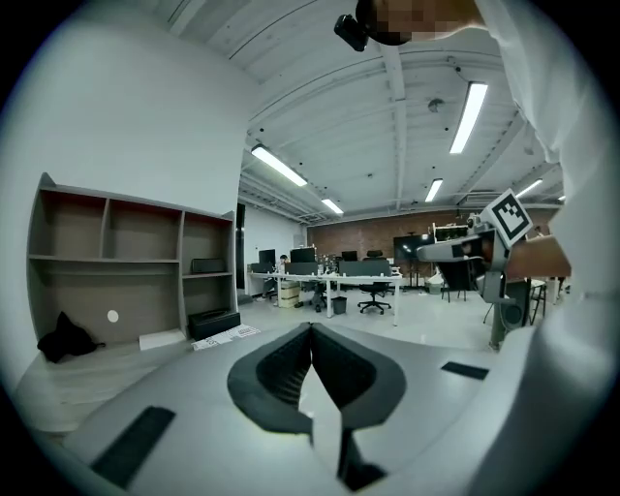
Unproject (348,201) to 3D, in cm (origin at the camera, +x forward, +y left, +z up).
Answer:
(435.4, -122.5, 152.0)

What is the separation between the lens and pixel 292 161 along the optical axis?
2.54 m

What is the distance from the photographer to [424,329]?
162.5 cm

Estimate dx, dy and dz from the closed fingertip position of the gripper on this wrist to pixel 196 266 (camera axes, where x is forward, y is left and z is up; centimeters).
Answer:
(51.6, 57.3, -3.3)

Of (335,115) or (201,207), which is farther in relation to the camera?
(335,115)

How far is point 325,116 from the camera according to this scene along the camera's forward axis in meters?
1.57

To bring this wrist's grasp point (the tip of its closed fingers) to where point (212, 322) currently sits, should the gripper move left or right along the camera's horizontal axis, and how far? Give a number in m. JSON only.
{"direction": "left", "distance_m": 0.404}

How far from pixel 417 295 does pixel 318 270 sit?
2.90 meters

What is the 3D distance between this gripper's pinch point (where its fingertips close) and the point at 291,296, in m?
3.37

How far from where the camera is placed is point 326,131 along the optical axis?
1.84m

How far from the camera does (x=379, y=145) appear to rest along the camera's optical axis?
2.05 metres

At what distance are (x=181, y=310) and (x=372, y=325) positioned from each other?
95.86 inches

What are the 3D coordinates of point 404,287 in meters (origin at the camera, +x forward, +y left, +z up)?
(4.113, -3.042, -1.201)

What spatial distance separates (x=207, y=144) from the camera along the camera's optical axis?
0.67 metres

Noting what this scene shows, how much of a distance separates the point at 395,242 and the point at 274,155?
4.24 meters

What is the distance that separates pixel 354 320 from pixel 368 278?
2.675 feet

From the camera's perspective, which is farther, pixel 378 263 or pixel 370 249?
pixel 370 249

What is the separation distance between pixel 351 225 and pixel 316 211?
1.42 m

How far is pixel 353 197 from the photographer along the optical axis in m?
4.09

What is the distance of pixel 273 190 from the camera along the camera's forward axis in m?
3.35

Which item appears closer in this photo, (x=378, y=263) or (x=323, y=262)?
(x=378, y=263)

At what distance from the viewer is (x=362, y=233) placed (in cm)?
511.5

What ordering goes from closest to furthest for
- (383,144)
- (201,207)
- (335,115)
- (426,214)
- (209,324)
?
(209,324), (201,207), (335,115), (383,144), (426,214)

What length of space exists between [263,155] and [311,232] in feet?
14.37

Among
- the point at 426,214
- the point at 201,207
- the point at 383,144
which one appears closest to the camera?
the point at 201,207

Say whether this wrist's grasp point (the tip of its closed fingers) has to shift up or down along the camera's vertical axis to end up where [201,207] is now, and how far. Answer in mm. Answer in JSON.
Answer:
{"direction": "up", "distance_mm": 280}

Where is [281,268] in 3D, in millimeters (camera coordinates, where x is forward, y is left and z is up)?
(3340, 638, -446)
